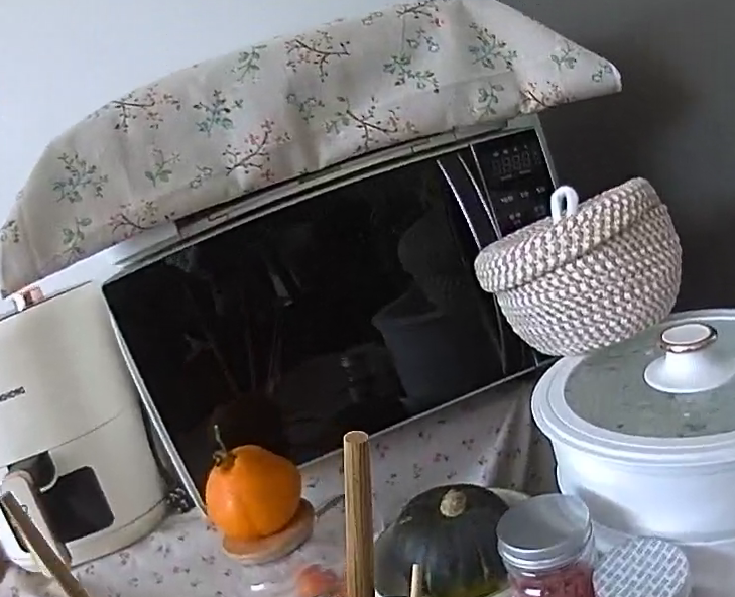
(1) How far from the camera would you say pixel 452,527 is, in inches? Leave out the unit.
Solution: 17.0
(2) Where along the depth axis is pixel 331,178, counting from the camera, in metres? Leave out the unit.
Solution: 0.565
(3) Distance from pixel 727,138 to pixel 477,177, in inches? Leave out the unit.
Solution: 10.7
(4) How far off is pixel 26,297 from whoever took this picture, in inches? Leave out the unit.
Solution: 24.7
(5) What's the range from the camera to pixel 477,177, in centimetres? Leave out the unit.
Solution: 58.8
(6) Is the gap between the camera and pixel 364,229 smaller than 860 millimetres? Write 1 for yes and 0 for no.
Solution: 1
